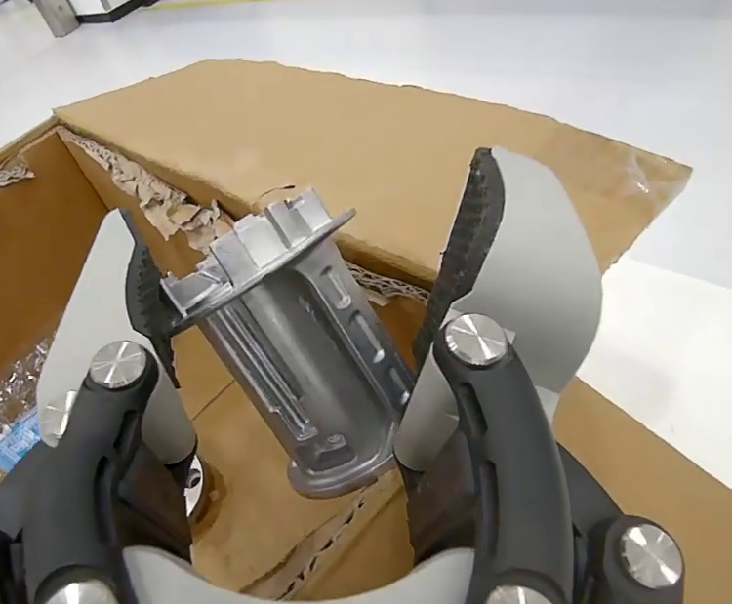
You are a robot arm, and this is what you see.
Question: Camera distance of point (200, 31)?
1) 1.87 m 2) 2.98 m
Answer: 2)

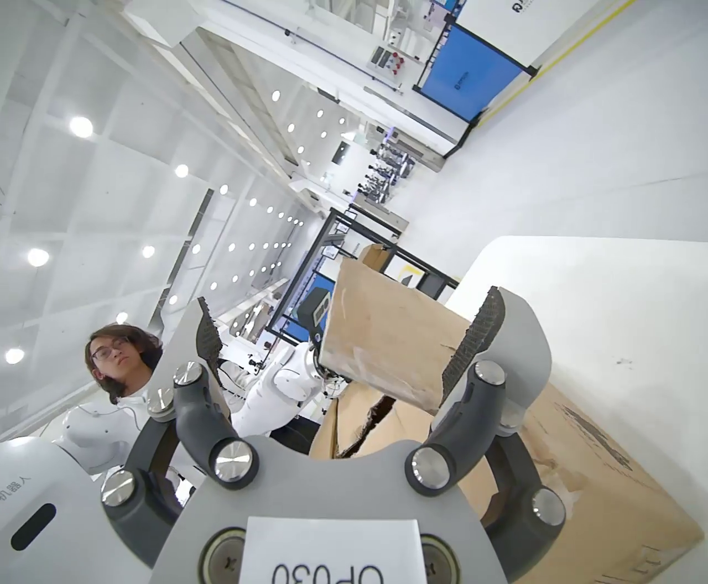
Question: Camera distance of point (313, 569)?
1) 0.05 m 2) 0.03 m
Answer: 1)

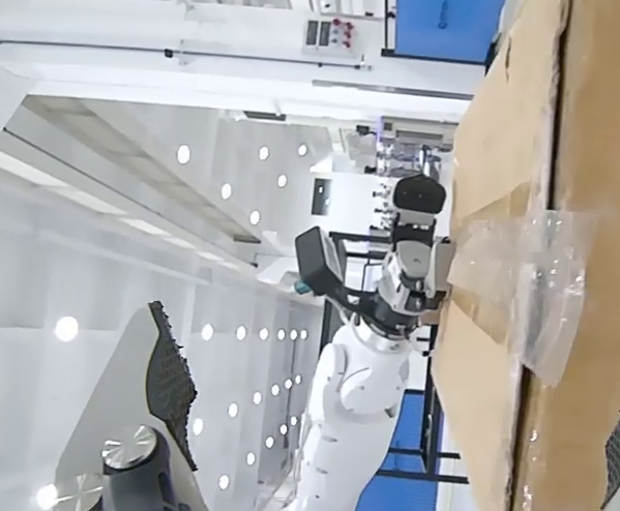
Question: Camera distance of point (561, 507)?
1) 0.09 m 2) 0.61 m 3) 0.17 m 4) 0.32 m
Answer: 3)

